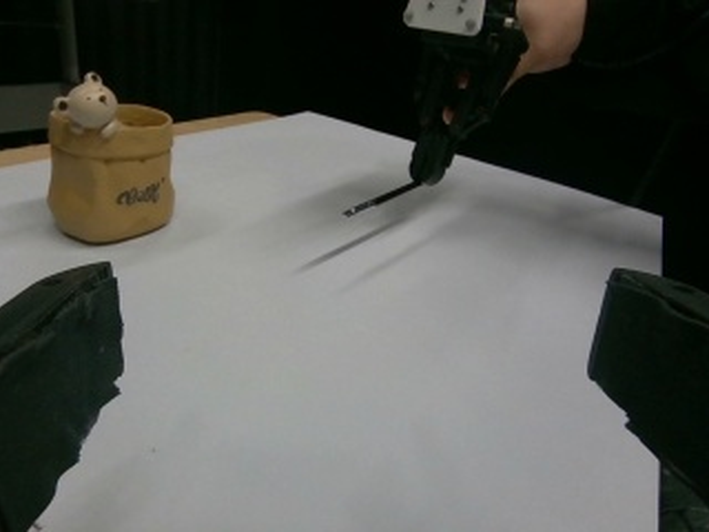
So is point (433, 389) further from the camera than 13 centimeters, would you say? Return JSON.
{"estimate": true}

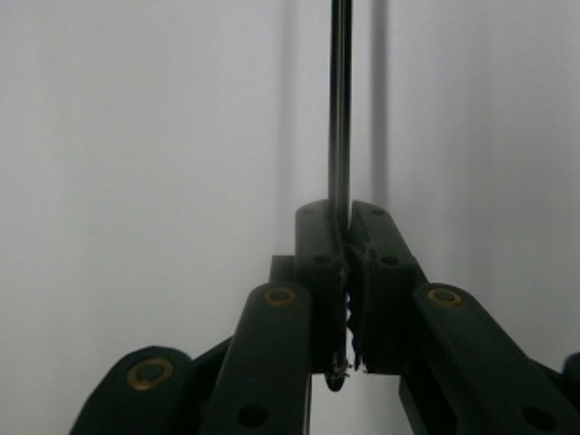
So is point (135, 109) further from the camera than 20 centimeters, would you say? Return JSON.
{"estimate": false}

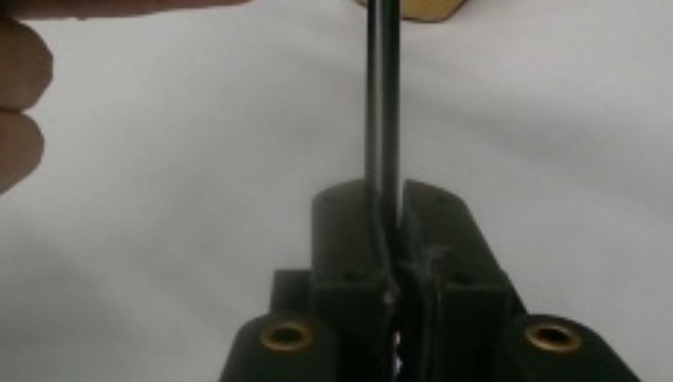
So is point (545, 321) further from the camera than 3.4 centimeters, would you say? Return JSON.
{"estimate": true}

